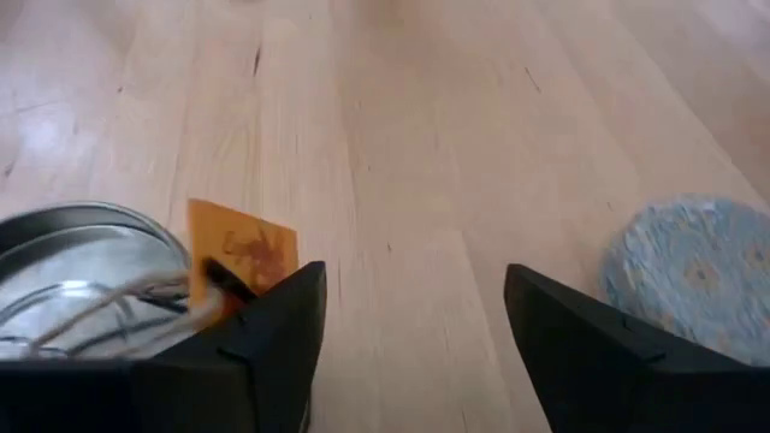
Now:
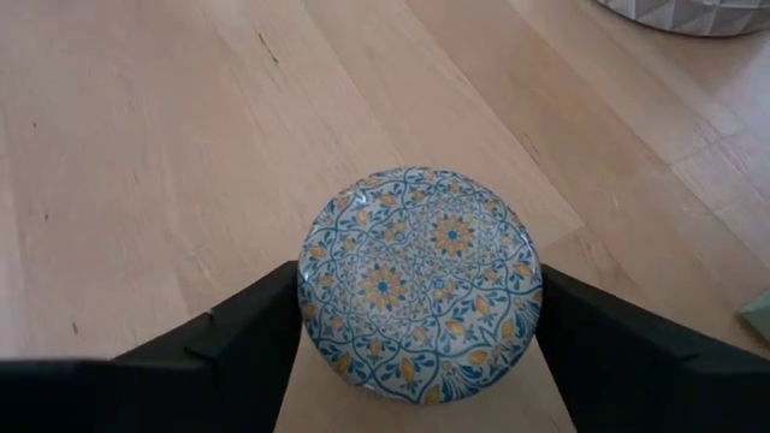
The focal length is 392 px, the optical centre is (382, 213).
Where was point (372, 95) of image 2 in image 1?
[622, 132]
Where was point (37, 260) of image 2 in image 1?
[364, 195]
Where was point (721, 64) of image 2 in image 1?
out of view
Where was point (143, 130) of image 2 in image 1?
[437, 122]
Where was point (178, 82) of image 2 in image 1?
[463, 92]
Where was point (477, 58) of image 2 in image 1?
[721, 119]
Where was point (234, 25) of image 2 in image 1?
[507, 57]
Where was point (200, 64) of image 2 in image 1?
[480, 82]
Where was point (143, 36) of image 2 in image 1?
[437, 54]
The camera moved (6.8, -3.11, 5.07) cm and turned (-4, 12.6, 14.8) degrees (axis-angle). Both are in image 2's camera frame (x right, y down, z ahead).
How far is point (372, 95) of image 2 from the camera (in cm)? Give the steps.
In image 1: (622, 132)
Lens distortion: small
With the camera's turn undone = (622, 132) rotated by (4, -12.6, -14.8) degrees = (492, 68)
Parallax in x = 492 - 372 = 120 px
Pixels from centre = 492 - 382 = 110 px
Depth = (focal length × move right - pixels from centre × move ahead) / parallax = (392 × 6.8 - 110 × 5.07) / 120 = (2665.6 - 557.7) / 120 = 2107.9 / 120 = 17.6 cm
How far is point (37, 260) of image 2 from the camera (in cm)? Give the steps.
In image 1: (364, 195)
Lens distortion: small
With the camera's turn undone = (364, 195) rotated by (4, -12.6, -14.8) degrees = (268, 183)
Parallax in x = 268 - 37 = 231 px
Pixels from centre = 268 - 382 = -114 px
Depth = (focal length × move right - pixels from centre × move ahead) / parallax = (392 × 6.8 - (-114) × 5.07) / 231 = (2665.6 - (-577.98)) / 231 = 3243.58 / 231 = 14.0 cm
